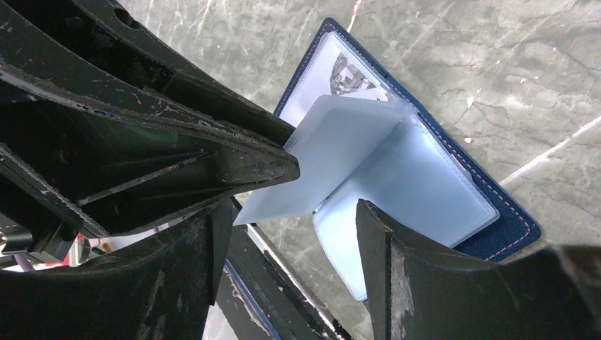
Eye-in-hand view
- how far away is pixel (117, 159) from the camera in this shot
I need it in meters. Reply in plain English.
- The depth is 0.111 m.
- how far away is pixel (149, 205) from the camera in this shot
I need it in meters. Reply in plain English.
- The depth is 0.125 m.
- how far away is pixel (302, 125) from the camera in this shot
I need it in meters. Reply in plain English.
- The depth is 0.121 m.
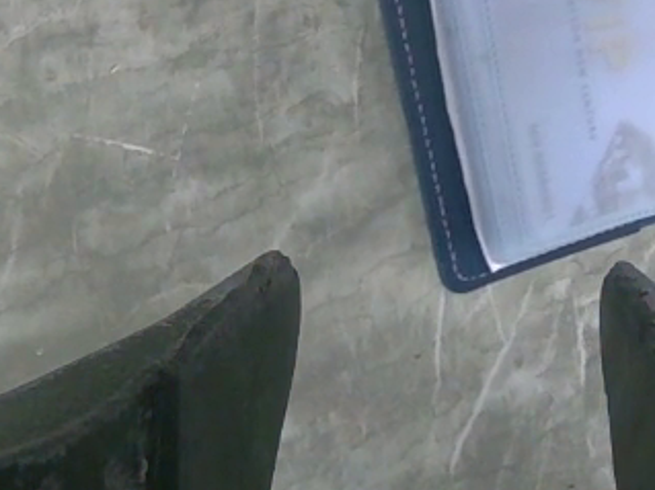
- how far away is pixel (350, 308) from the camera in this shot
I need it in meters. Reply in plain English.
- The depth is 0.223 m.
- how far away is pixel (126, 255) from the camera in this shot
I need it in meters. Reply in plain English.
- The depth is 0.209 m.
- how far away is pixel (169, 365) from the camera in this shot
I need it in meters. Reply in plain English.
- The depth is 0.100 m.
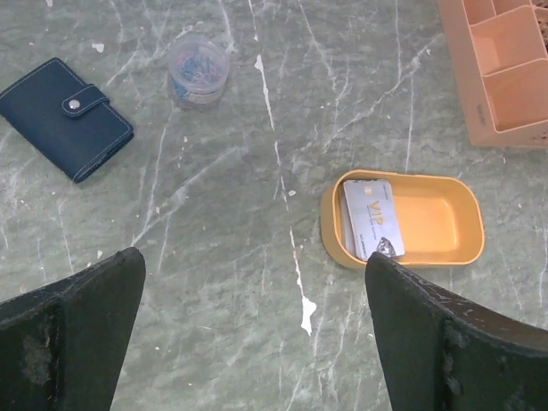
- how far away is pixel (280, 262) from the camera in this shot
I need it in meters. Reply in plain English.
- The depth is 0.405 m.
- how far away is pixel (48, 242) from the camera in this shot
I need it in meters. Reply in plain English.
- The depth is 0.344 m.
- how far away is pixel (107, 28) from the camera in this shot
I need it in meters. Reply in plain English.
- The depth is 0.418 m.
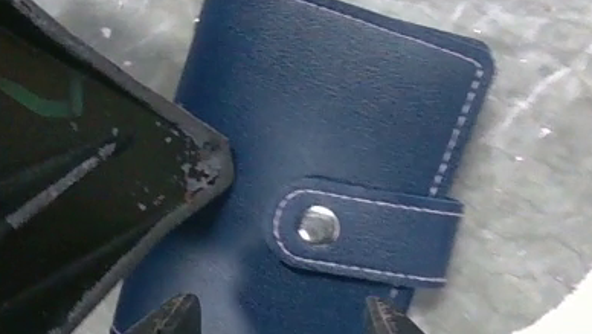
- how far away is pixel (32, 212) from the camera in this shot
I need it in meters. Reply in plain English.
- The depth is 0.121 m.
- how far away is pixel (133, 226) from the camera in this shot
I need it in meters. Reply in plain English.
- The depth is 0.140 m.
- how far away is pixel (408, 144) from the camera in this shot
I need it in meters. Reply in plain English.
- The depth is 0.159 m.
